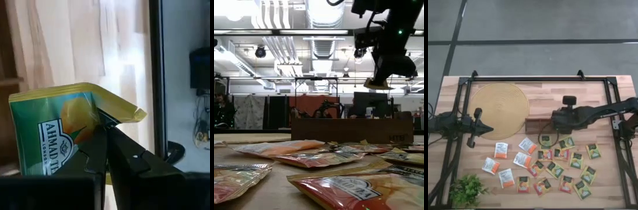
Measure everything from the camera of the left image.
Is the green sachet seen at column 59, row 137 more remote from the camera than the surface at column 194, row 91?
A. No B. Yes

A

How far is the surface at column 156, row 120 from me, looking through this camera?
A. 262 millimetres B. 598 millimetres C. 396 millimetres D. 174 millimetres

C

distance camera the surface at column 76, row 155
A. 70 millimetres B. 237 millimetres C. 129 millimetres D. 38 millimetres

A

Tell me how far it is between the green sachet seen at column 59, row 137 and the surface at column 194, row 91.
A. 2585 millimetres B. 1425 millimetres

A

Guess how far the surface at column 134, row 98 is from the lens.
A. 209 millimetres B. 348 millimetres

B

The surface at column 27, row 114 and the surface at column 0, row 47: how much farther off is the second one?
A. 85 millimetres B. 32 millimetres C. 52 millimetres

A

